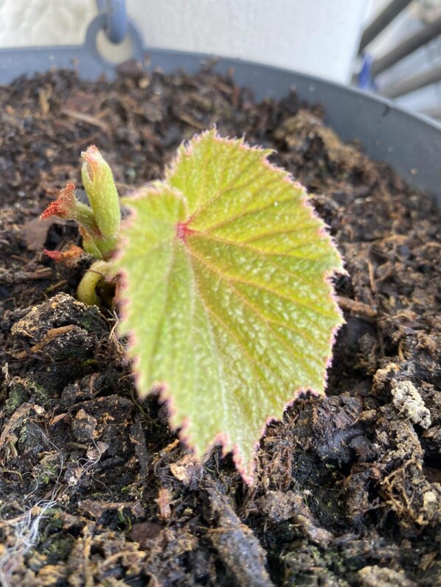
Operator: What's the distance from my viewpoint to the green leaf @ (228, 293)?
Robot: 11.4 cm, roughly.
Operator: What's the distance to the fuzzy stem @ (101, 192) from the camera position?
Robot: Estimated at 12.4 cm.
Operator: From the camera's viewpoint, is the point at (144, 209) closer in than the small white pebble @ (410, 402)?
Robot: Yes.
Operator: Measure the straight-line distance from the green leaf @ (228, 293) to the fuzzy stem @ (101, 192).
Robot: Estimated: 2.7 cm.
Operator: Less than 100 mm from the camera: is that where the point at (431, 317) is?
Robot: No.
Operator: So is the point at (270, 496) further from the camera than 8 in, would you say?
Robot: No.
